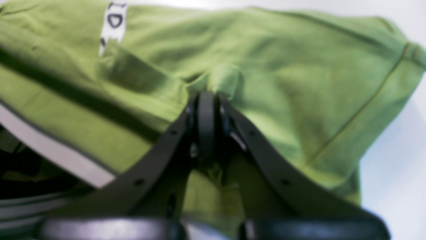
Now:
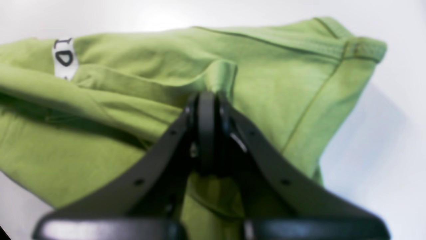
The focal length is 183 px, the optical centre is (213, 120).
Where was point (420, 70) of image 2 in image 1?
out of view
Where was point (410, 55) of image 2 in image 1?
out of view
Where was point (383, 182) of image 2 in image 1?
[402, 119]
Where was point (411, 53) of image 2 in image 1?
out of view
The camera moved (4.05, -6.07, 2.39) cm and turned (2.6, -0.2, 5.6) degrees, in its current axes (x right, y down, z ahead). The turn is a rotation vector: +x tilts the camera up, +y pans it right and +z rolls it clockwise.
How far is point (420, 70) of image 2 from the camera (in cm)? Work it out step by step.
Match in image 1: out of view, so can't triangulate
Depth: about 15.3 cm
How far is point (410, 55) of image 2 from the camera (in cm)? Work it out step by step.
Match in image 1: out of view, so can't triangulate
Depth: about 15.6 cm
